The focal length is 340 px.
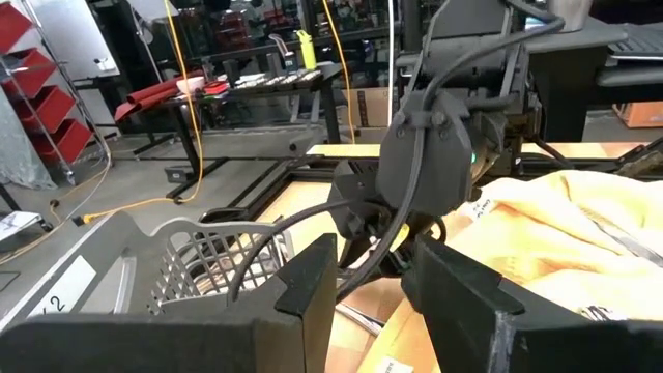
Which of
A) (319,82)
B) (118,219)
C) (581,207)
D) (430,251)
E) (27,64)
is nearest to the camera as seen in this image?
(430,251)

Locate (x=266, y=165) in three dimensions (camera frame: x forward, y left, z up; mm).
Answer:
(3201, 646, 233)

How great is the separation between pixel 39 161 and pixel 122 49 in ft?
4.614

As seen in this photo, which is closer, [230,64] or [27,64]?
[230,64]

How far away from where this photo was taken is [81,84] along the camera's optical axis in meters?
3.670

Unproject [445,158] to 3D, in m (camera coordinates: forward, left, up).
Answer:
(0.203, -0.068, 0.019)

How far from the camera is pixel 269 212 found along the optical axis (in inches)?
22.20

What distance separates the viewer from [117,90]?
12.647ft

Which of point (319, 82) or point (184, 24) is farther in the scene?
point (184, 24)

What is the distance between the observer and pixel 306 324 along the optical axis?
6.2 cm

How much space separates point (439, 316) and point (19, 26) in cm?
436.9

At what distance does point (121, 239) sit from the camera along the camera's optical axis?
0.626 ft

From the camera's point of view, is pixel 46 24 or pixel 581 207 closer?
pixel 581 207

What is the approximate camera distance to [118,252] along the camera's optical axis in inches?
7.27

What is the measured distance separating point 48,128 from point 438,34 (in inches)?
164.89

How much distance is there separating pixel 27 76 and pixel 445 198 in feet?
13.890

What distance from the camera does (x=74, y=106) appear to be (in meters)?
3.536

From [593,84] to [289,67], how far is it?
212.0cm

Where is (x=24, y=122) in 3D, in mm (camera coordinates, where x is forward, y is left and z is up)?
(3169, 2961, 639)

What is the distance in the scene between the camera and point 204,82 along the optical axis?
240.3cm

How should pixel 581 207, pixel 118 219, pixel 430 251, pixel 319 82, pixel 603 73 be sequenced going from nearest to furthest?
pixel 430 251
pixel 118 219
pixel 581 207
pixel 603 73
pixel 319 82

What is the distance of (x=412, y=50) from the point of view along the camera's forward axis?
2.826 feet

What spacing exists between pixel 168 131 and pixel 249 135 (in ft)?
4.051
